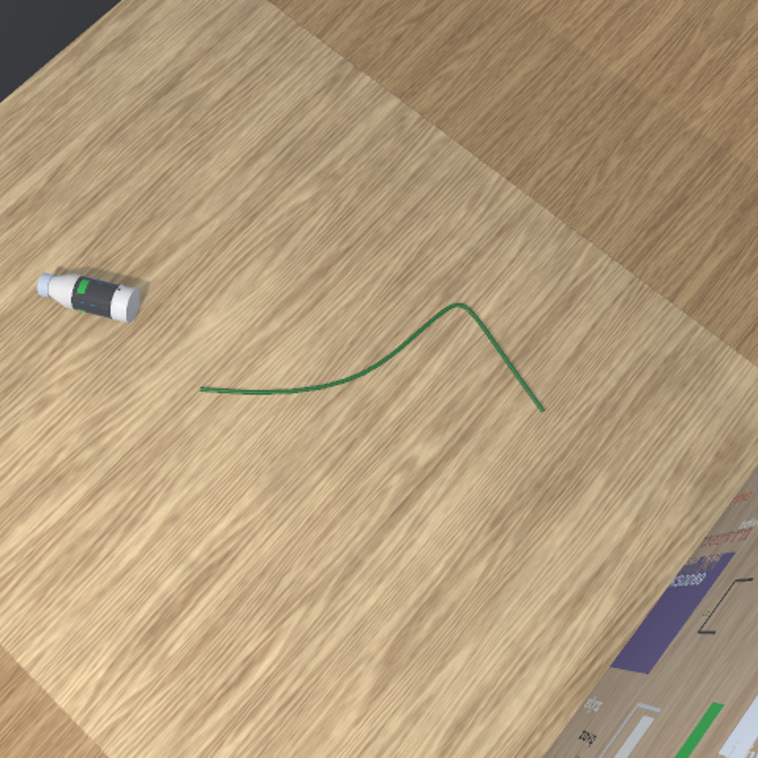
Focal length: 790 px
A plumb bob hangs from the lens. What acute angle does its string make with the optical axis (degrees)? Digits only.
17
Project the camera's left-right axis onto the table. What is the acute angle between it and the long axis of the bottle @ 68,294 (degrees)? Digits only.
13
